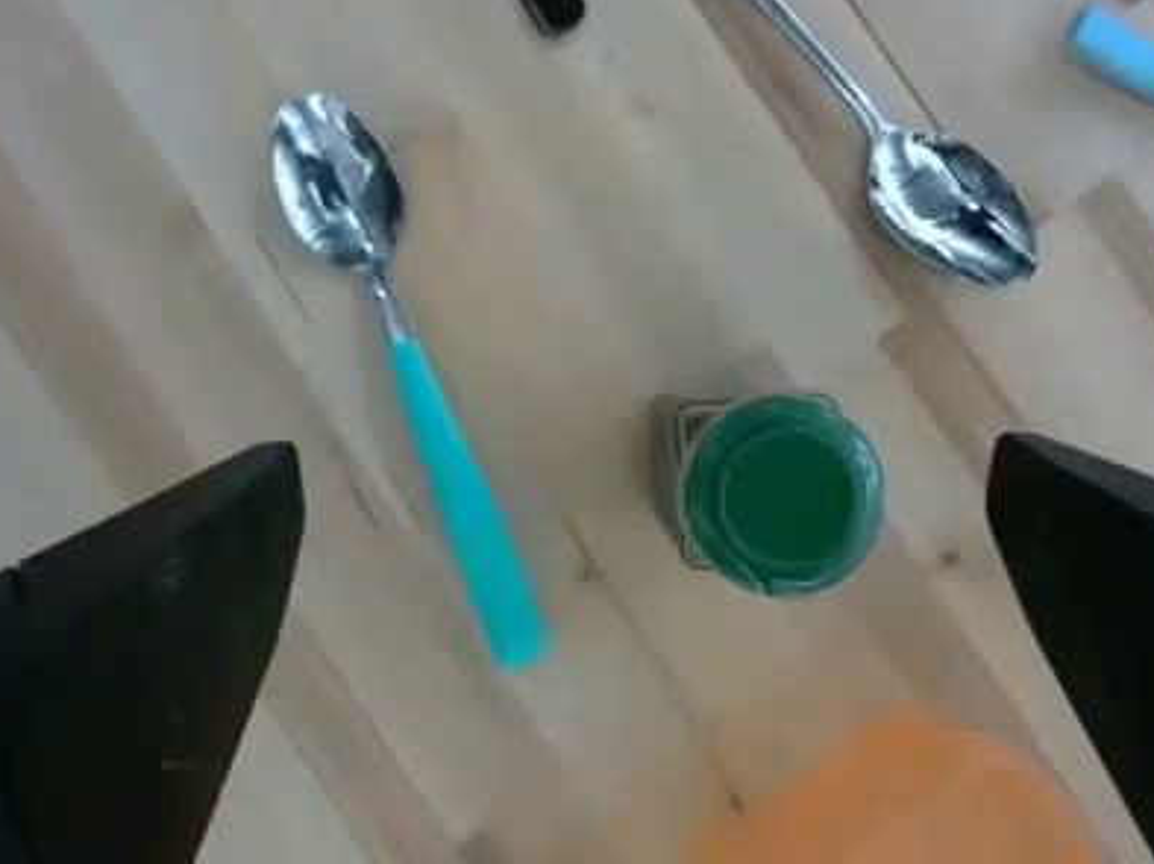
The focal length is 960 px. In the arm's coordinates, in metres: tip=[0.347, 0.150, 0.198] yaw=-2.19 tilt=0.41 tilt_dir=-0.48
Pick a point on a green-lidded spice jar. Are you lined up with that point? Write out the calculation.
Green-lidded spice jar: pixel (770, 477)
Where the gripper would land: (648, 415)
Offset right in the image ≈ 0.026 m
Offset up in the image ≈ -0.009 m
Image right, in the arm's axes = (cos(yaw), sin(yaw)) = (cos(-2.19), sin(-2.19)) = (-0.580, -0.814)
Image up, in the arm's axes = (-sin(yaw), cos(yaw)) = (0.814, -0.580)
Move = offset right · image right + offset up · image up = 0.026 · (-0.580, -0.814) + (-0.009) · (0.814, -0.580) = (-0.022, -0.016) m
New position = tip + move = (0.347, 0.150) + (-0.022, -0.016) = (0.325, 0.134) m
Distance to move = √((-0.022)² + (-0.016)²) = 0.027 m
Lined up (within 0.02 m)? 0.027 ≥ 0.02, so no
